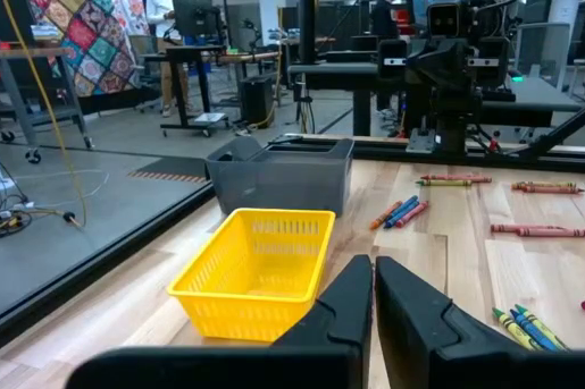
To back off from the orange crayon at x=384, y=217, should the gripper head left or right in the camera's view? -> left
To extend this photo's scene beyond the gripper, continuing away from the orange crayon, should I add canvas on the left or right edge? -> left
